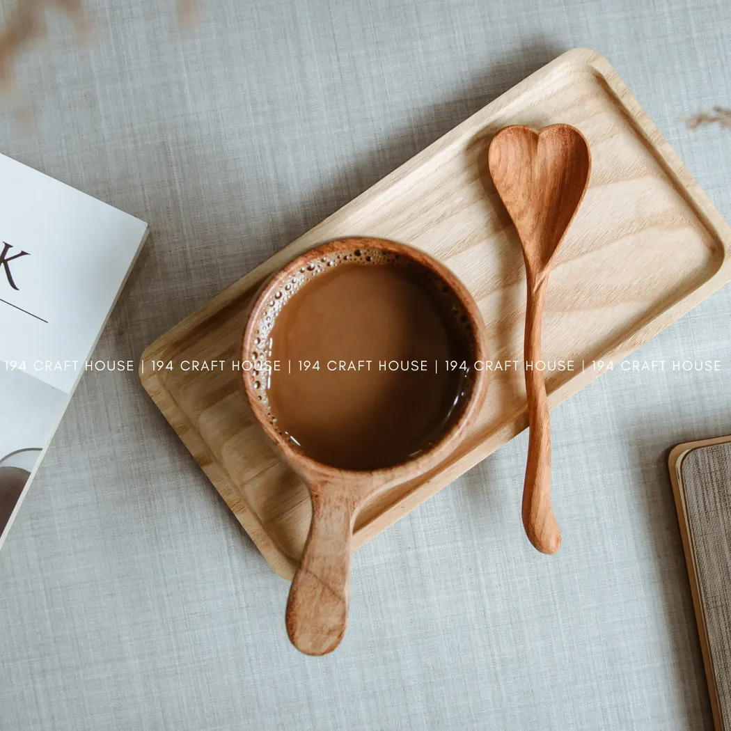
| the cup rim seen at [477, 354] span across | 86 mm |
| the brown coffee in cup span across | 79 mm |
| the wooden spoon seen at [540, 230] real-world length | 166 mm |
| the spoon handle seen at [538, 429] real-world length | 110 mm |
